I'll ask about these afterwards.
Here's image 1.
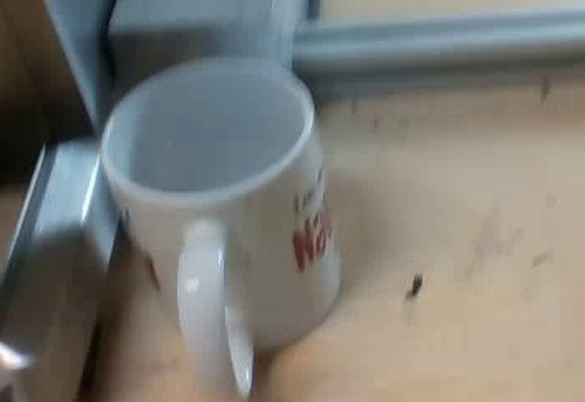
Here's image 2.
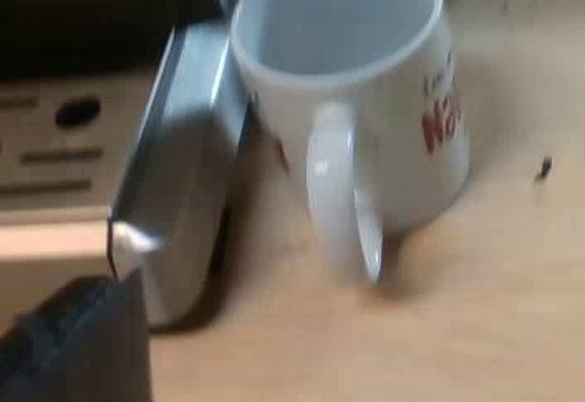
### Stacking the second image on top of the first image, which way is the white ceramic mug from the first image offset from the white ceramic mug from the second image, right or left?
left

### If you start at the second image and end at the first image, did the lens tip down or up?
up

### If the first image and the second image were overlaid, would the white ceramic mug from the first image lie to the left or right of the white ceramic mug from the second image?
left

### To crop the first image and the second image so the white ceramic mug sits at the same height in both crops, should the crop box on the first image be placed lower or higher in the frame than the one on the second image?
lower

